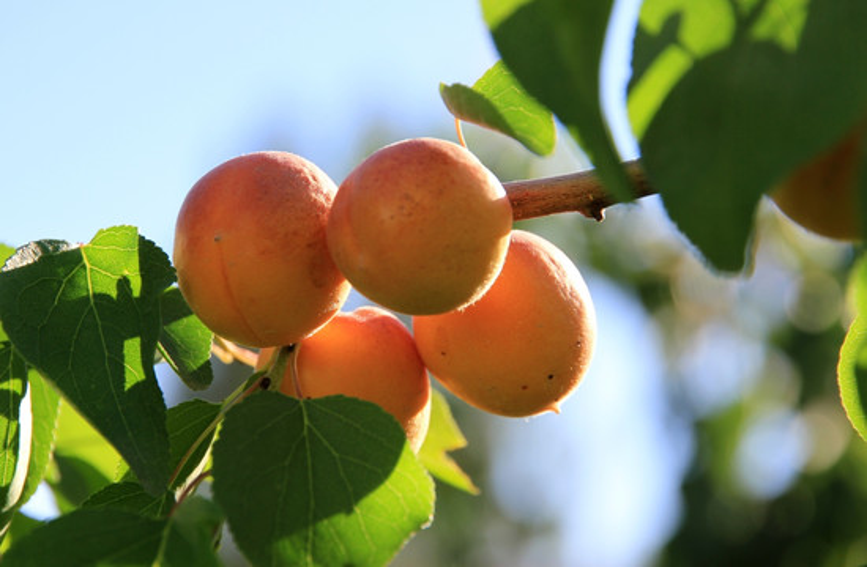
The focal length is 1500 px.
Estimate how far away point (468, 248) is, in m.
0.331
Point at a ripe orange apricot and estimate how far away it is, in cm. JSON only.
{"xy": [259, 249], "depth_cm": 34.7}
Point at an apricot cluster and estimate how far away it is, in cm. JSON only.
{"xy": [401, 265], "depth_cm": 33.2}
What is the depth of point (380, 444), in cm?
35.0
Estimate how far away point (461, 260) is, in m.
0.331
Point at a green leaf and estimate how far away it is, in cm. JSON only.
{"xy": [40, 432], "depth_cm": 39.4}
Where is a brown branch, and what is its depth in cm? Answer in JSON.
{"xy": [569, 194], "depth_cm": 35.4}
